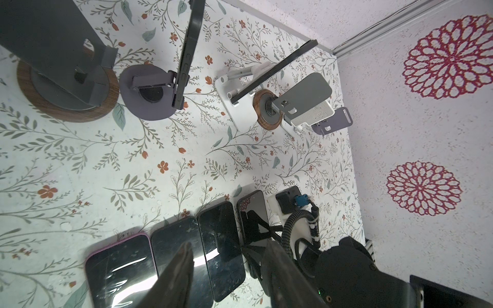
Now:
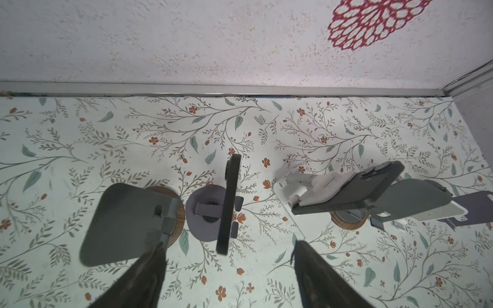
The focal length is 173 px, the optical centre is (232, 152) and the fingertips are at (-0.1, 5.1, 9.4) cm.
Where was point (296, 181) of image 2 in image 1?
[237, 73]
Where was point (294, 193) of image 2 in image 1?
[233, 90]
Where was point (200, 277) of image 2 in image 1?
[140, 151]
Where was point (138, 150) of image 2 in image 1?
out of view
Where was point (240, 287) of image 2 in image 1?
[181, 163]
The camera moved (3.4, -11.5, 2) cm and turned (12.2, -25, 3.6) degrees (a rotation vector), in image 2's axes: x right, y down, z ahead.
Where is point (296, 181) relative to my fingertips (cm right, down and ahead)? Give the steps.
Match in image 1: (237, 73)
Lens distortion: small, but non-square pixels can throw off triangulation
Depth ≈ 27.9 cm
Right of the camera ≈ 10.5 cm
Down from the camera ≈ 4.3 cm
From the fingertips = (right, down, depth) − fingertips = (10.5, 4.3, 27.9) − (-0.1, 5.1, 9.4) = (10.6, -0.8, 18.5) cm
Between the fingers? no
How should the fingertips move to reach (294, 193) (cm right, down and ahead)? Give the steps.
Match in image 1: (233, 90)
Lens distortion: small, but non-square pixels can throw off triangulation
Depth ≈ 30.5 cm
Right of the camera ≈ 11.1 cm
Down from the camera ≈ 6.8 cm
From the fingertips = (right, down, depth) − fingertips = (11.1, 6.8, 30.5) − (-0.1, 5.1, 9.4) = (11.2, 1.7, 21.1) cm
Between the fingers? no
